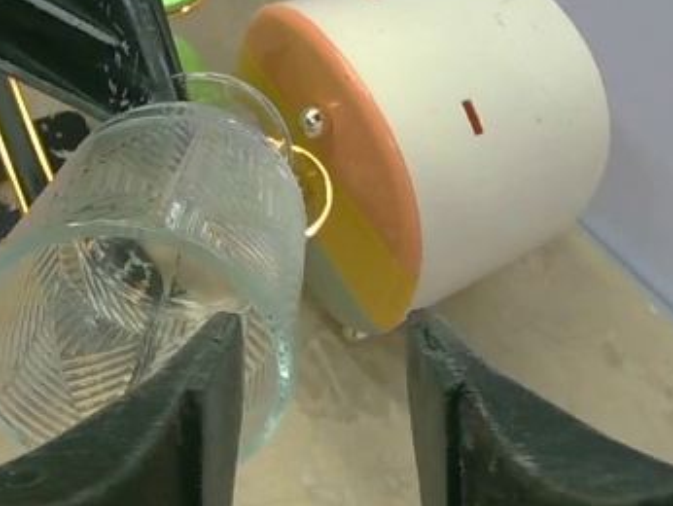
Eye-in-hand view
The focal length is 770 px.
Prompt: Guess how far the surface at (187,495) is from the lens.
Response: about 91 mm

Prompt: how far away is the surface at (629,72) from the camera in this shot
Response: about 625 mm

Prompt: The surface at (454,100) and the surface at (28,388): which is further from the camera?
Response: the surface at (454,100)

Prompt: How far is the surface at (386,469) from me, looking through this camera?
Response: about 592 mm

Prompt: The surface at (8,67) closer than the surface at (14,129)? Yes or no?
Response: yes

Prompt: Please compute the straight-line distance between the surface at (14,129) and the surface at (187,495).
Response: about 313 mm

